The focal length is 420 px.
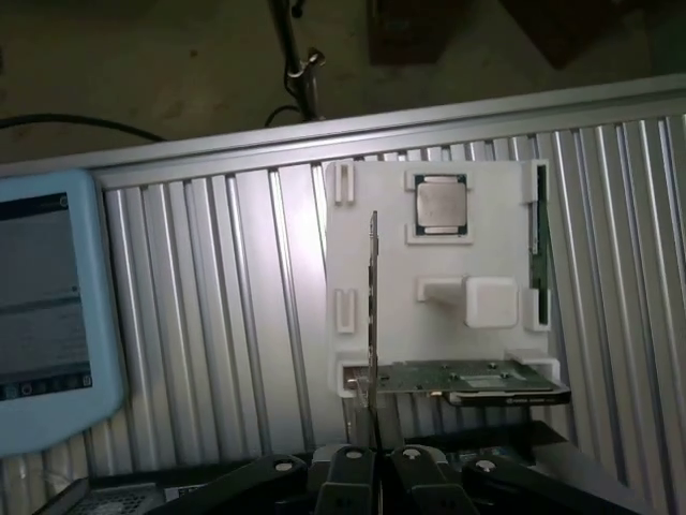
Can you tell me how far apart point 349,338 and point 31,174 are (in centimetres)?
32.2

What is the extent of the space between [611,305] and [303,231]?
289 mm

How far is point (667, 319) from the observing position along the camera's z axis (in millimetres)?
382

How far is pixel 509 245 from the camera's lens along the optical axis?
375 mm

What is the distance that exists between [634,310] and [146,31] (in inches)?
56.75

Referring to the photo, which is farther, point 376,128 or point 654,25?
point 654,25

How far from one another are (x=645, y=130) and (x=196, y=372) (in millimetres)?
469

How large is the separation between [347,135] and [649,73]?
52.78 inches

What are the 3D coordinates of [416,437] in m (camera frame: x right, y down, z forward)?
(0.066, 0.156, 0.376)

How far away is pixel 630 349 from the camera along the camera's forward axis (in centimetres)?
38.1

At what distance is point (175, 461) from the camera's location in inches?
14.80

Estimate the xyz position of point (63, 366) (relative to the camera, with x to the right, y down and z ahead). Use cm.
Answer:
(-23.1, 8.6, 34.7)

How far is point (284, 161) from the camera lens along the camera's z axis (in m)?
0.385

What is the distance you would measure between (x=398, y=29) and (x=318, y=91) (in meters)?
0.295

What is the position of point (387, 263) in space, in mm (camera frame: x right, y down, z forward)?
(40, 1, 375)

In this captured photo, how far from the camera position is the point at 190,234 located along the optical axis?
1.266 feet

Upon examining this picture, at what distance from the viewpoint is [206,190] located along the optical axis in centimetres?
38.5

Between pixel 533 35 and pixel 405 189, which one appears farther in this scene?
pixel 533 35

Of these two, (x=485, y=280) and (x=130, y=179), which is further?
(x=130, y=179)

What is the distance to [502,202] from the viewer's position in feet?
1.236

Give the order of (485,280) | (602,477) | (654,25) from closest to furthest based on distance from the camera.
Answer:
(485,280) → (602,477) → (654,25)

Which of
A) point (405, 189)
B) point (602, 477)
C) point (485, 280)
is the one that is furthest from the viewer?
point (405, 189)

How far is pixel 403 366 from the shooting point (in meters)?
0.350
